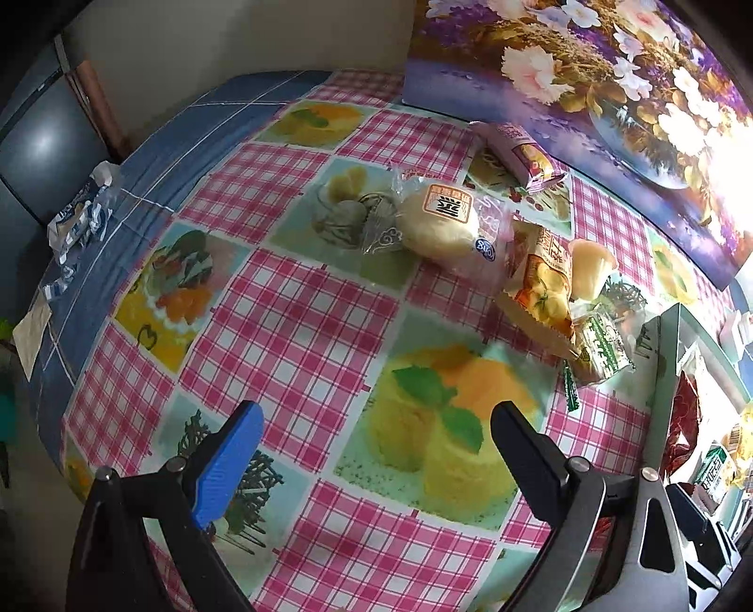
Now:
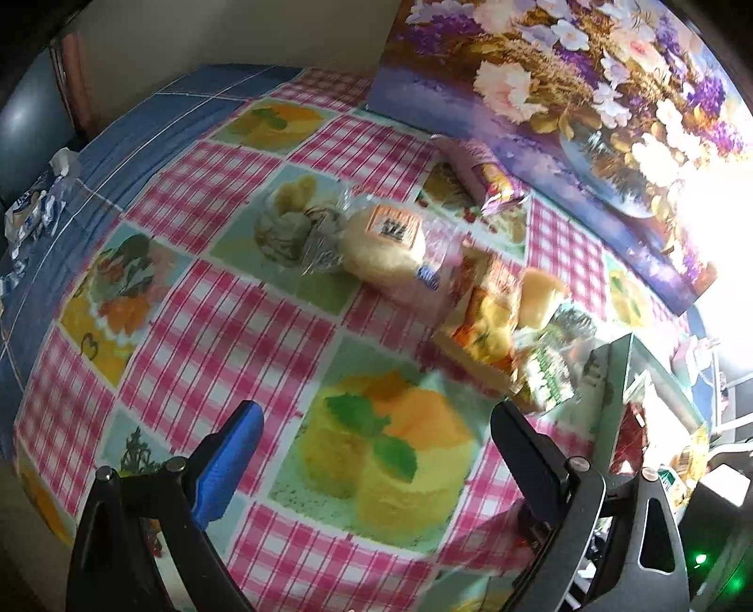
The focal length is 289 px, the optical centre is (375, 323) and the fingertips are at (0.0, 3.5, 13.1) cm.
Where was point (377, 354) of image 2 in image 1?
[441, 326]
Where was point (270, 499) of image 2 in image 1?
[336, 475]
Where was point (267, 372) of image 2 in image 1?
[333, 349]
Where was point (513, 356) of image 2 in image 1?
[571, 321]
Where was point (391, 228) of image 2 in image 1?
[446, 204]
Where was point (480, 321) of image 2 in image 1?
[538, 285]
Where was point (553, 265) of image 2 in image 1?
[599, 240]
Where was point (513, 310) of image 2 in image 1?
[567, 276]
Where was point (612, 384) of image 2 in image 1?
[664, 356]
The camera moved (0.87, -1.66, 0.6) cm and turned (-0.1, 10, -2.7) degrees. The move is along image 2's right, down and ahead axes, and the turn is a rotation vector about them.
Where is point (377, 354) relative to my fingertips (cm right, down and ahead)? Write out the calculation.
In image 1: (441, 326)
Lens distortion: small
Corrected for the turn = (441, 326) rotated by (0.1, -10, 2.7) degrees = (389, 327)
Disparity in y = 327 - 354 = -27 px
Pixels from centre = 327 - 323 = 4 px
Depth = (focal length × move down - pixels from centre × move ahead) / disparity = (289 × (-1.66) - 4 × 0.6) / (-27) = (-479.74 - 2.4) / (-27) = -482.14 / (-27) = 17.9 cm
Right of the camera = (x - centre x) × depth / focal length = (377 - 375) × 17.9 / 289 = 0.1 cm
Down from the camera = (y - centre y) × depth / focal length = (354 - 323) × 17.9 / 289 = 1.9 cm
From the fingertips = (right, down, depth) - fingertips = (0.1, 1.9, 17.9) - (0.0, 3.5, 13.1) = (0.1, -1.6, 4.8) cm
Between the fingers? no
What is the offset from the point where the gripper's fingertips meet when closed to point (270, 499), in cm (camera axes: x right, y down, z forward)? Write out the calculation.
In image 1: (336, 475)
Lens distortion: too large to triangulate
Estimated depth ≈ 14.1 cm
Right of the camera ≈ -6.2 cm
Down from the camera ≈ 10.5 cm
From the fingertips = (right, down, depth) - fingertips = (-6.2, 10.5, 14.1) - (0.0, 3.5, 13.1) = (-6.2, 7.0, 1.0) cm
Between the fingers? no
